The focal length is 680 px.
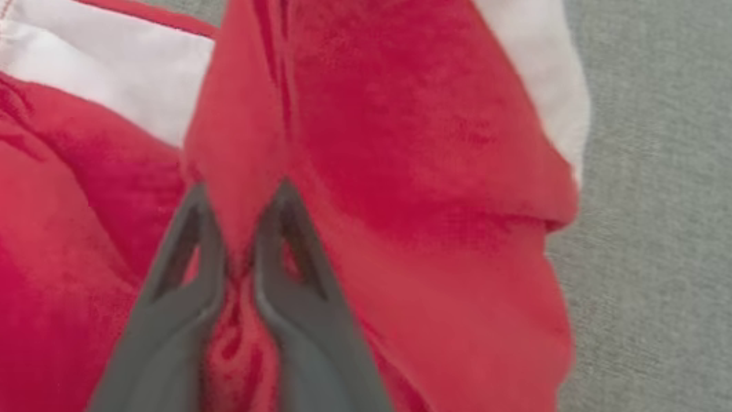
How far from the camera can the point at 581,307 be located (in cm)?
20.4

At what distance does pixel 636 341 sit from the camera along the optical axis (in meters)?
0.20

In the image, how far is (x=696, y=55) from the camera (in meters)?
0.25

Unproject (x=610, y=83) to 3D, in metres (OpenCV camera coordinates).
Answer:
(0.080, -0.041, 0.237)

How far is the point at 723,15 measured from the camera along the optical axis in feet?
0.86

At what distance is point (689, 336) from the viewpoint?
208 millimetres

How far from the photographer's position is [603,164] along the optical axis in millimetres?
223

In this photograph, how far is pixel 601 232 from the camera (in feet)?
0.70

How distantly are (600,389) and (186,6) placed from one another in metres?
0.17

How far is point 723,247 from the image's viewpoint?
22.2 cm

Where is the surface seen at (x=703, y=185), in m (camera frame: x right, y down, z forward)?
(0.105, -0.007, 0.229)

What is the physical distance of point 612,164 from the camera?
8.83 inches

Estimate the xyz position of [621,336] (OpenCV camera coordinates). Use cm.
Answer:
(7.1, 3.7, 20.4)

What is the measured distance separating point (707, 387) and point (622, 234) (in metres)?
0.05
